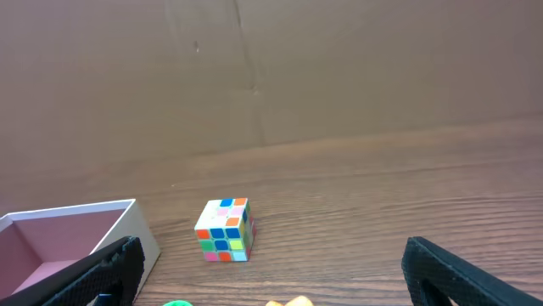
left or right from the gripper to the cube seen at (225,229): Left
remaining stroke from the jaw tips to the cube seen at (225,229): 18.3 cm
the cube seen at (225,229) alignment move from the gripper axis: Left: 5.2 cm; down: 14.5 cm
